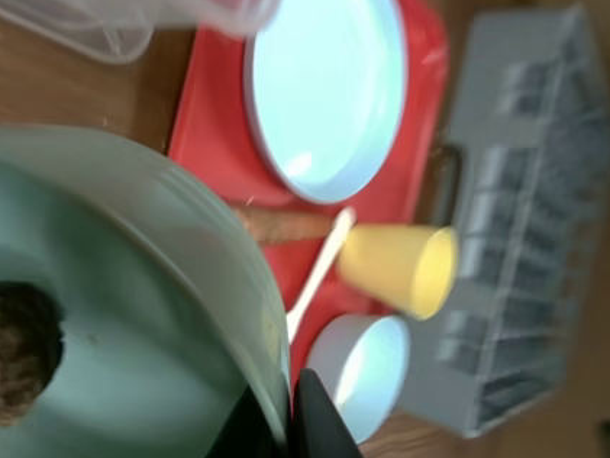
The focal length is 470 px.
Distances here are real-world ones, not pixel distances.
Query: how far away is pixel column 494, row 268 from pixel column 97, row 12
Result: 45.0 centimetres
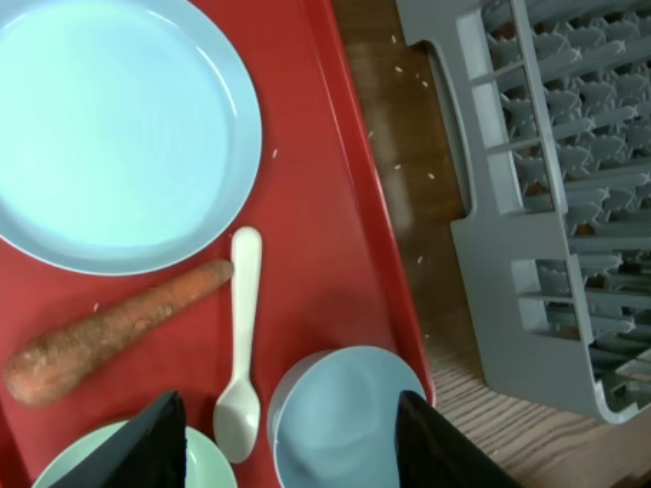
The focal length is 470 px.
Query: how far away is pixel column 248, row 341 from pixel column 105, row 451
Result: 25.6 centimetres
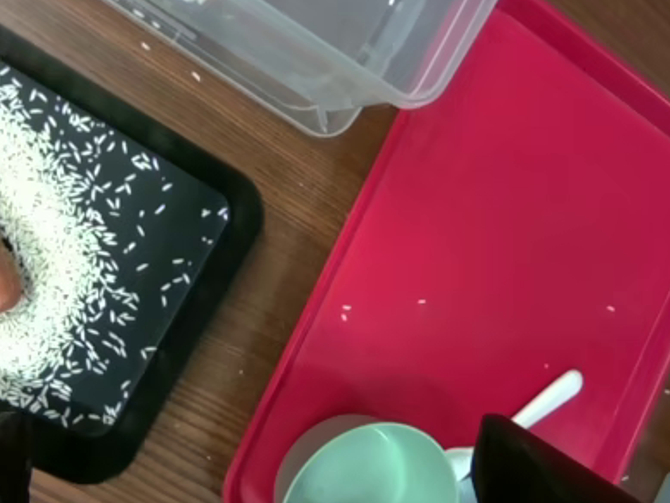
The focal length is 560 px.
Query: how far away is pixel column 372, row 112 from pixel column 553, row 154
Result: 14.5 centimetres
